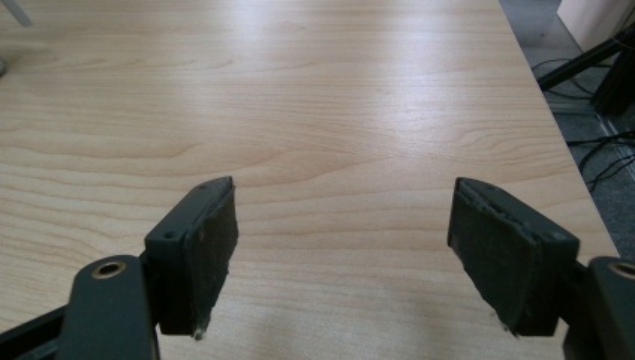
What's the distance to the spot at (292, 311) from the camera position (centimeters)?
12.2 centimeters, roughly.
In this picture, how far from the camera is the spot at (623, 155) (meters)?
I'd estimate 1.039 meters.
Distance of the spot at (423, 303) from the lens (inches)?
4.7 inches or so.
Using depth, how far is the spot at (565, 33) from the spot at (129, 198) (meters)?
I get 2.078 meters.
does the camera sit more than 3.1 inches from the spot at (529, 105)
yes
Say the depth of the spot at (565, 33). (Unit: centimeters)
Roughly 159.4 centimeters.
